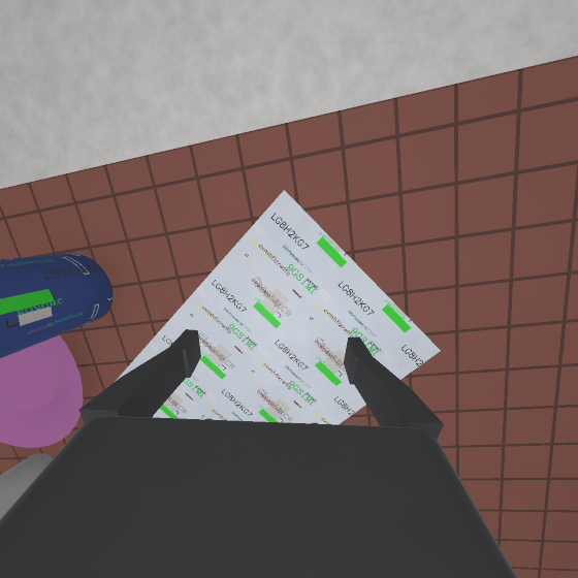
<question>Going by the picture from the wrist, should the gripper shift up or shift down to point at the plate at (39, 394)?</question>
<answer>down</answer>
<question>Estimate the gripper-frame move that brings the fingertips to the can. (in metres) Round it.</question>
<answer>left: 0.18; up: 0.00; forward: 0.06</answer>
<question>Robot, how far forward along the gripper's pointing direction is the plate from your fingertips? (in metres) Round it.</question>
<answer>0.10</answer>
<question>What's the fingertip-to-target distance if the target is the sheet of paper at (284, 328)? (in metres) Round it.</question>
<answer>0.10</answer>
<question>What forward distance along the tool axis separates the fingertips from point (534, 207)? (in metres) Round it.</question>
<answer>0.09</answer>
